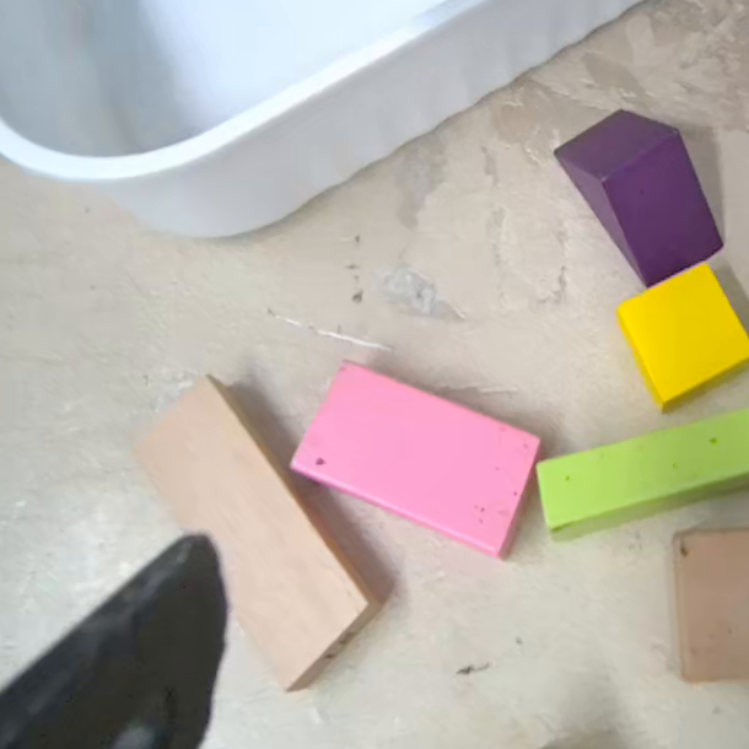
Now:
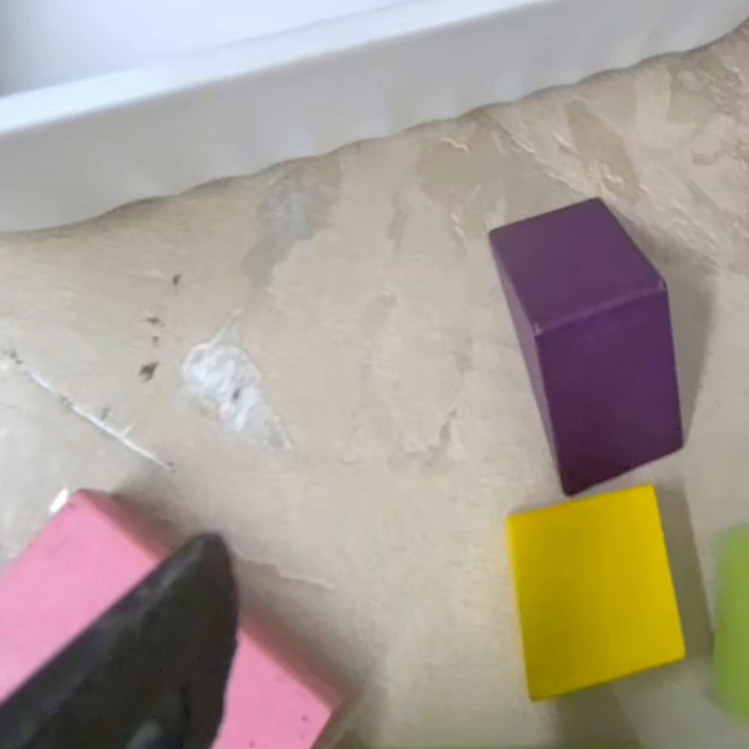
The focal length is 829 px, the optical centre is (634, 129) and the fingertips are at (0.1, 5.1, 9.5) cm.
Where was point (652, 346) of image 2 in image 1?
[683, 178]
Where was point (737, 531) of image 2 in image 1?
out of view
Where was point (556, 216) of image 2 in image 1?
[596, 126]
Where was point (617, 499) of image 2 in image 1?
[684, 276]
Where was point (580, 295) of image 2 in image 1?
[624, 152]
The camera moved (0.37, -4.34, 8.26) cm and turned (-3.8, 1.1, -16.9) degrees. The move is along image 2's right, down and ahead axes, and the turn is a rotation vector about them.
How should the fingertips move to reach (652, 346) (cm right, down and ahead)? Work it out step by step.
In image 1: (683, 178)
Lens distortion: small
Without the rotation = (683, 178) rotated by (3.8, -1.1, 16.9) degrees = (659, 133)
Parallax in y = 133 − 346 = -213 px
Pixels from centre = 133 − 129 = 4 px
Depth = (focal length × move down − pixels from centre × move ahead) / parallax = (829 × (-4.34) − 4 × 8.26) / (-213) = (-3597.86 − 33.04) / (-213) = -3630.9 / (-213) = 17.0 cm
Right of the camera ≈ 0.4 cm
Down from the camera ≈ 4.2 cm
From the fingertips = (right, down, depth) − fingertips = (0.4, 4.2, 17.0) − (0.1, 5.1, 9.5) = (0.3, -0.9, 7.5) cm
Between the fingers? no
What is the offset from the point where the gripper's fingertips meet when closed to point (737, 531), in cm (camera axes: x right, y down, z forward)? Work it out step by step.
In image 1: out of view, so can't triangulate
Depth ≈ 17.0 cm
Right of the camera ≈ 2.1 cm
Down from the camera ≈ 7.7 cm
From the fingertips = (right, down, depth) − fingertips = (2.1, 7.7, 17.0) − (0.1, 5.1, 9.5) = (2.0, 2.6, 7.5) cm
Between the fingers? no
